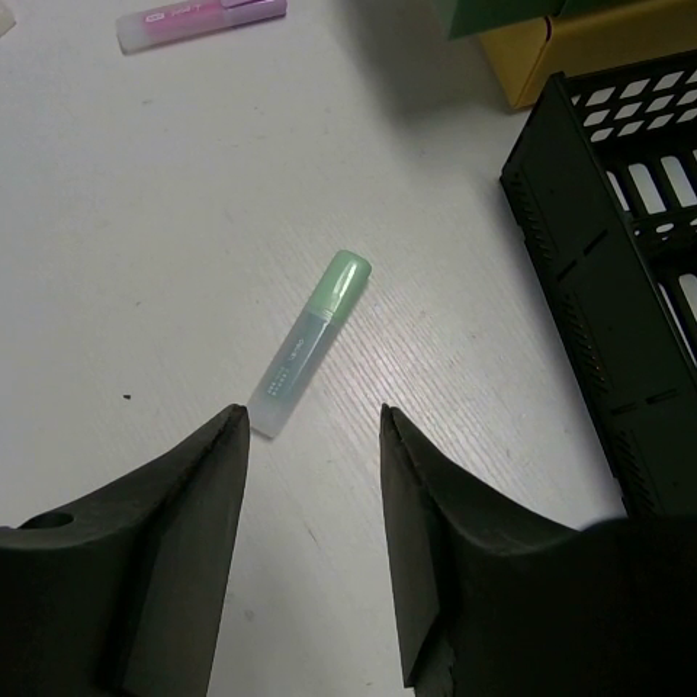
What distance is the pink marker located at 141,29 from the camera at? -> 38.8 centimeters
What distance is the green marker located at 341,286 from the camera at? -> 33.6 centimeters
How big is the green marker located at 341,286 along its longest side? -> 11.8 centimeters
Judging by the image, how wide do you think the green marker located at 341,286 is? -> 2.4 centimeters
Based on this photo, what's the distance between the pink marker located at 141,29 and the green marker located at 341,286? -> 23.5 centimeters
